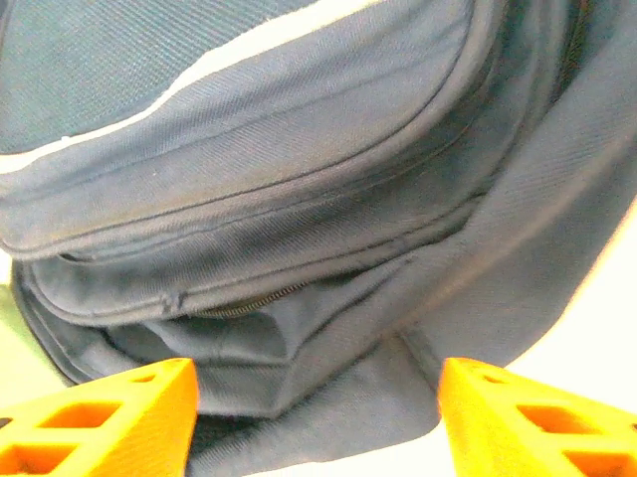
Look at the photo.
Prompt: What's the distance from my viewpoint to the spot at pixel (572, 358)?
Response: roughly 136mm

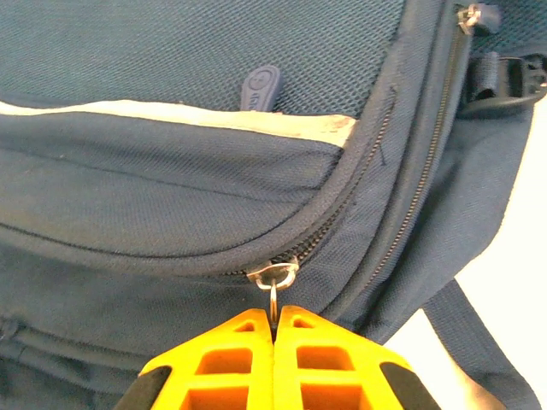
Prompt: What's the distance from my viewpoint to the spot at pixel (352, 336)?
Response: roughly 73mm

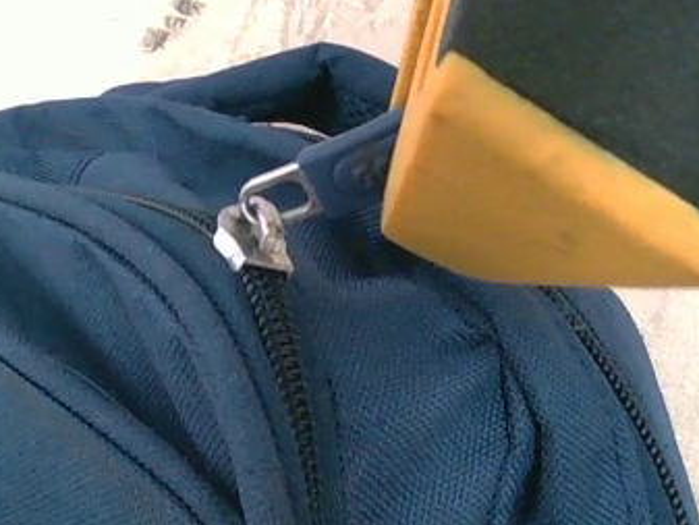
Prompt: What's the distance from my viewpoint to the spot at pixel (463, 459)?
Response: roughly 139mm

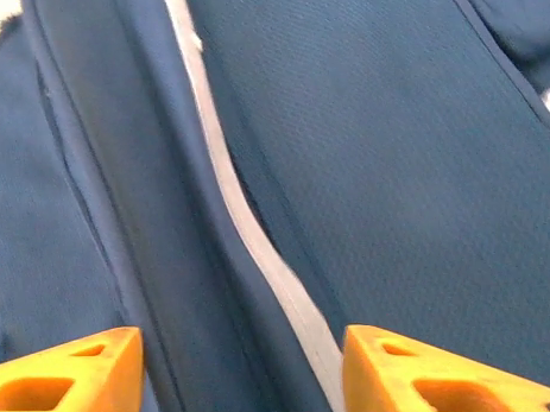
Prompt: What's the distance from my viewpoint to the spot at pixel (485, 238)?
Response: roughly 167mm

